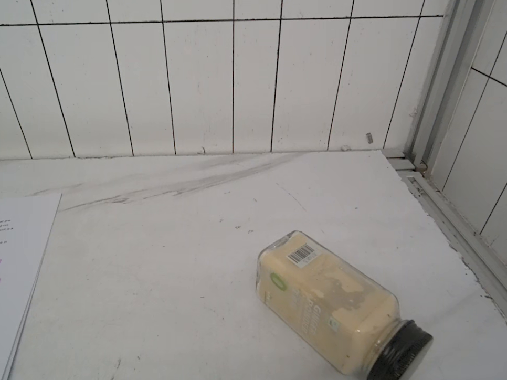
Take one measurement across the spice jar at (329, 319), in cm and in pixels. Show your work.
Physical span ≈ 5.3 cm
Opposite edges: (308, 344), (368, 277)
Span in pixels = sqrt((368 - 308)^2 + (344 - 277)^2) = 90 px
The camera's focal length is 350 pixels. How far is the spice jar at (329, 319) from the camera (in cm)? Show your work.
Distance from the camera = focal length * physical span / span in pixels = 350 * 5.3 / 90 = 20.6 cm
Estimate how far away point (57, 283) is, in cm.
28.1
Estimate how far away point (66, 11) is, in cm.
37.6
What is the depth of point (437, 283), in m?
0.29
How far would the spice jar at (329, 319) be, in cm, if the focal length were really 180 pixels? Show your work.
Distance from the camera = focal length * physical span / span in pixels = 180 * 5.3 / 90 = 10.6 cm
